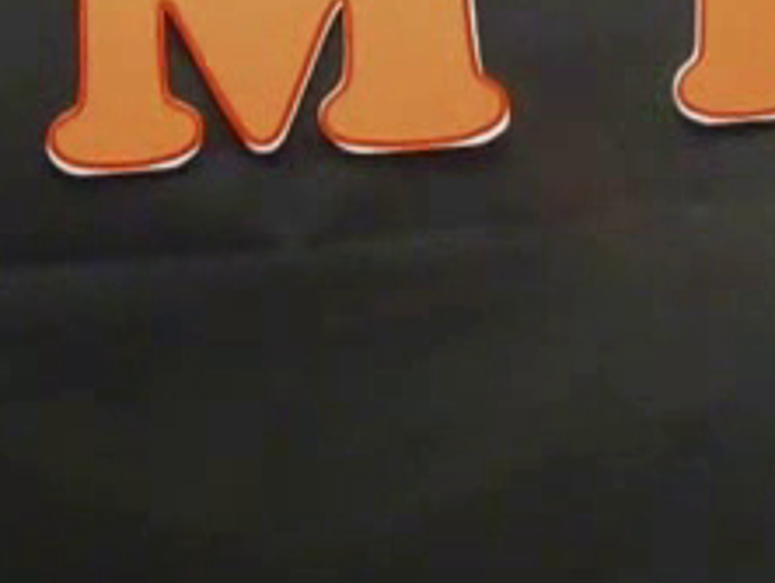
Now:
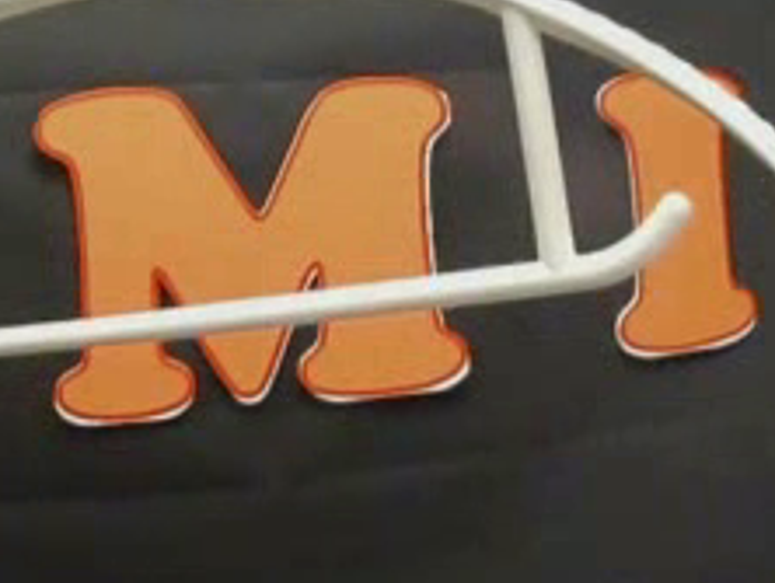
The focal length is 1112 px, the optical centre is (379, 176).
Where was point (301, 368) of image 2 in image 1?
[322, 113]
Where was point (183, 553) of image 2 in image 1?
[185, 325]
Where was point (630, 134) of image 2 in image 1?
out of view
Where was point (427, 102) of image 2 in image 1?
out of view
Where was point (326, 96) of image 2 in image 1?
out of view
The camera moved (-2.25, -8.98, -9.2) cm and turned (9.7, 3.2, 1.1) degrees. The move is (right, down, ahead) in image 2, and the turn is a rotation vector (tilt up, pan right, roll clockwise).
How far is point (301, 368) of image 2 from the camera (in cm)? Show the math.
Same point in image 1: (322, 113)
Lens distortion: too large to triangulate
Depth by eye: about 92.3 cm
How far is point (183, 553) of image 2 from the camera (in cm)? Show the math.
Same point in image 1: (185, 325)
Lens distortion: too large to triangulate
Depth by eye: about 87.3 cm
